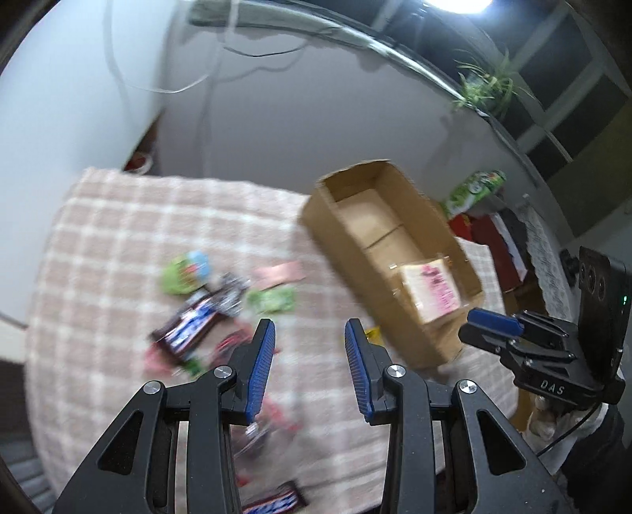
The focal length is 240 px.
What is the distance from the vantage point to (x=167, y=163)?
0.660 meters

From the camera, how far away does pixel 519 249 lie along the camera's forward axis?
810mm

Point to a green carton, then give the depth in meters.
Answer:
[474, 189], 0.793 meters

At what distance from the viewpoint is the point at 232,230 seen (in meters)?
0.260

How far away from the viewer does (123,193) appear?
8.67 inches

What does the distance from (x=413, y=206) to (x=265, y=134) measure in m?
0.497

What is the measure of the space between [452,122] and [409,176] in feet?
0.905

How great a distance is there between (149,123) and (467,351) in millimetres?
824

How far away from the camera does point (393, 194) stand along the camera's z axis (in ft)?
1.187

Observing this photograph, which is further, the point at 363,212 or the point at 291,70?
the point at 291,70

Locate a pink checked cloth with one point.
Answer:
[98,245]

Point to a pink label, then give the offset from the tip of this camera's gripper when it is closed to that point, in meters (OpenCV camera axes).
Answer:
(432, 288), offset (0.157, -0.002, 0.155)

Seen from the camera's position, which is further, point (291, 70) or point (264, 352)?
point (291, 70)

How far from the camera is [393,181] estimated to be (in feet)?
1.150

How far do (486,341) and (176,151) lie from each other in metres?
0.849

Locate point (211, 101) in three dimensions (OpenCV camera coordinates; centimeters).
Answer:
(-26.6, -42.9, 50.4)

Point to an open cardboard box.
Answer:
[336, 233]

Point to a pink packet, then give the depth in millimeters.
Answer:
[278,272], 258 millimeters

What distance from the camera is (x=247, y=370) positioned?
79mm

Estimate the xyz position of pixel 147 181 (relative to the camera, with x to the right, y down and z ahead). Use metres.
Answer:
(-0.203, -0.100, 0.239)

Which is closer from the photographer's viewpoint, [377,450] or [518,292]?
[377,450]

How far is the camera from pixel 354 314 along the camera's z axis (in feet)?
0.903

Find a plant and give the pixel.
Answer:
(486, 85)
